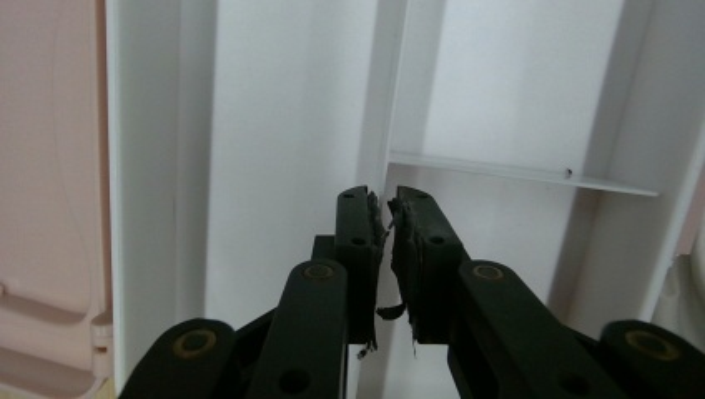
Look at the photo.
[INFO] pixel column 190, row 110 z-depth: 13 centimetres
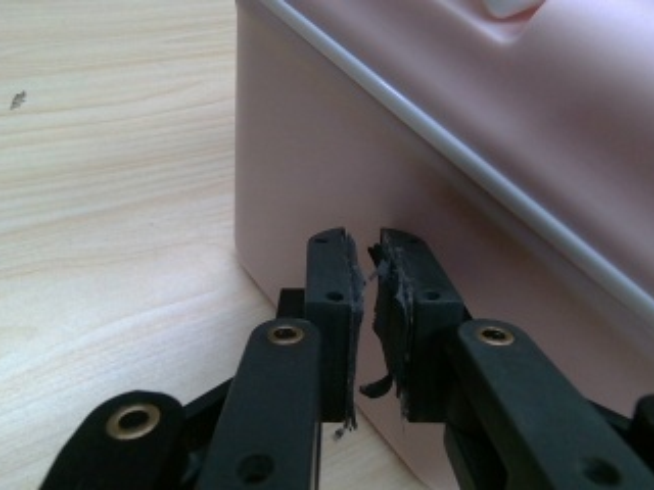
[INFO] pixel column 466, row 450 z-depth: 7 centimetres
